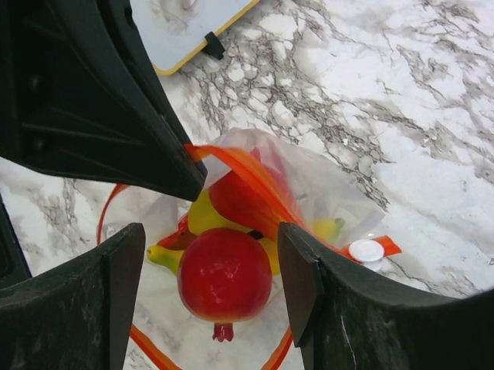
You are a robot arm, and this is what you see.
Under 2 inches from my fingertips to the red round fruit at (x=223, y=275)?
Answer: No.
